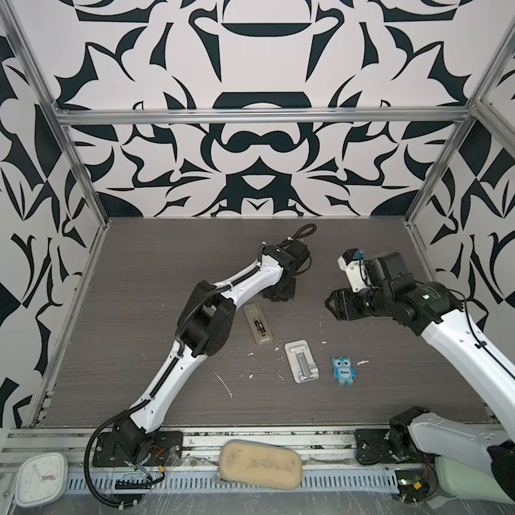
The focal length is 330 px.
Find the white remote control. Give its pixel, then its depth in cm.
(262, 333), 91.9 cm
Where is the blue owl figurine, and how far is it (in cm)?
(343, 371), 84.9 cm
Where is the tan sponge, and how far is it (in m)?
(241, 462), 0.697 m
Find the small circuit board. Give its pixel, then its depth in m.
(410, 483), 0.719 m
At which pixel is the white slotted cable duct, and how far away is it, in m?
(176, 480), 0.714 m
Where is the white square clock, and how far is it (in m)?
(40, 480), 0.682 m
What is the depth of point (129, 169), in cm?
111.0
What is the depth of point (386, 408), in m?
0.815
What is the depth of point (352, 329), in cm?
94.0
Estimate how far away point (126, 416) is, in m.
0.657
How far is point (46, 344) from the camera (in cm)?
92.8
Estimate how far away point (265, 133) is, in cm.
101.9
